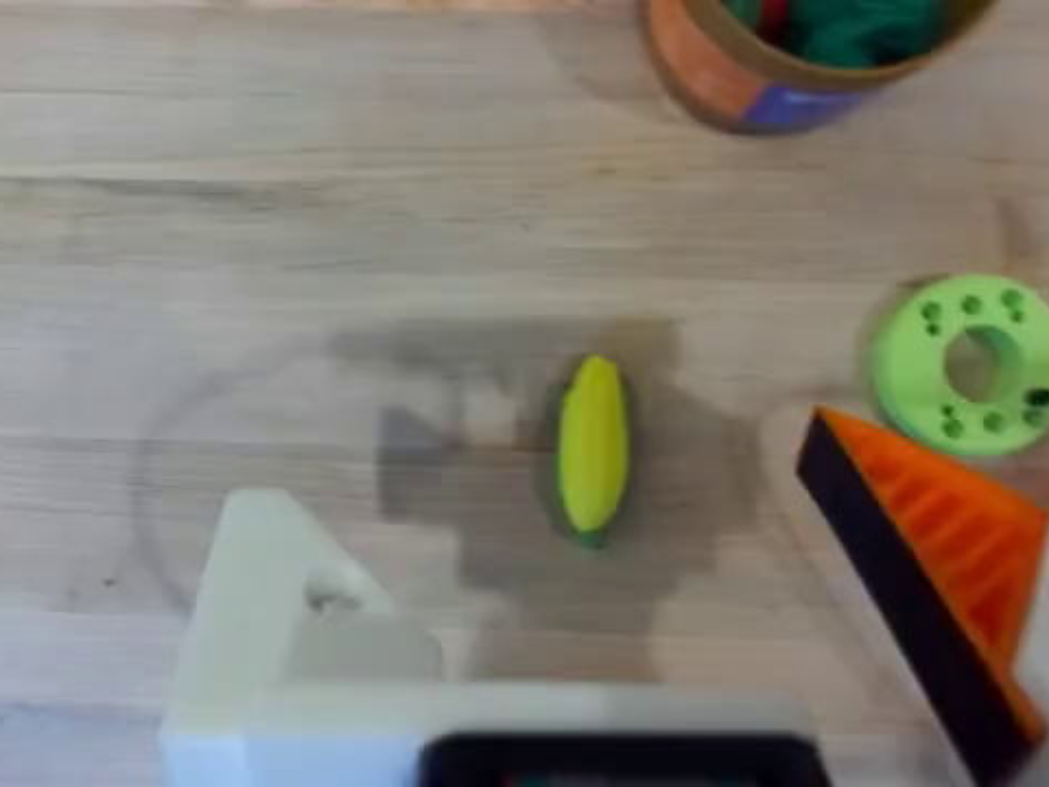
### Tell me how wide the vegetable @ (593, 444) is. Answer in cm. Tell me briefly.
3.2 centimetres

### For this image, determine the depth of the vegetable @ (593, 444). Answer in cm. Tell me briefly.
Approximately 38.1 centimetres.

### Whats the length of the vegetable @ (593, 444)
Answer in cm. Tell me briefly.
Somewhere around 9.2 centimetres.

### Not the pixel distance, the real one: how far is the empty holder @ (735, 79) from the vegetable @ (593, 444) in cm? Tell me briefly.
Looks like 17.4 centimetres.

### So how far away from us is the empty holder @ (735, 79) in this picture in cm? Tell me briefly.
Depth: 35.0 centimetres.

